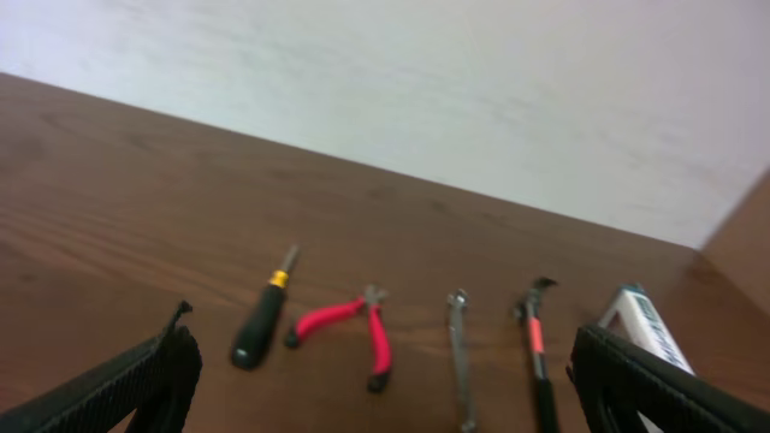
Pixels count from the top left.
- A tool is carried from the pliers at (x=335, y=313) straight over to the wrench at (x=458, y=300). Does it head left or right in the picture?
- Right
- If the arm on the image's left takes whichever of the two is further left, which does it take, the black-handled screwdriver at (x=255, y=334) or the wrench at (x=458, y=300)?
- The black-handled screwdriver
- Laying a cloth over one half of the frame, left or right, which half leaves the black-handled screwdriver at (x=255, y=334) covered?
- Left
